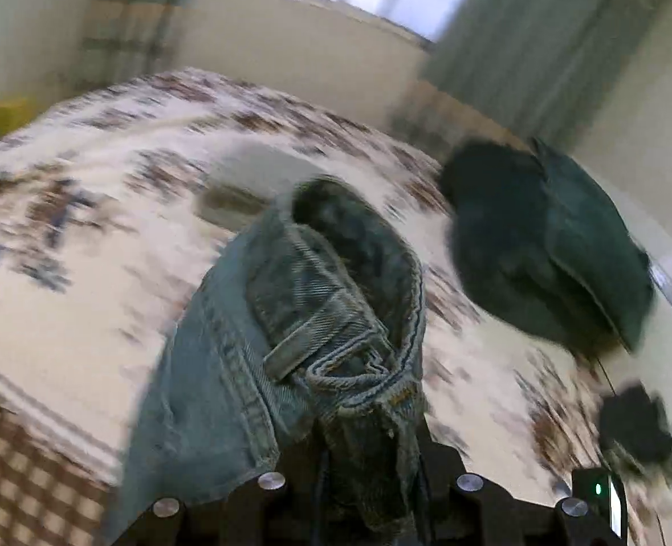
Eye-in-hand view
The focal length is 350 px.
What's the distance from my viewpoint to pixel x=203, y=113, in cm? ~87.3cm
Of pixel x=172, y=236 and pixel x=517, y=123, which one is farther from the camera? Pixel x=517, y=123
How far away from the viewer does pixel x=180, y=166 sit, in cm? ~62.2cm
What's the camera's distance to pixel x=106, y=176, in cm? ~50.7cm
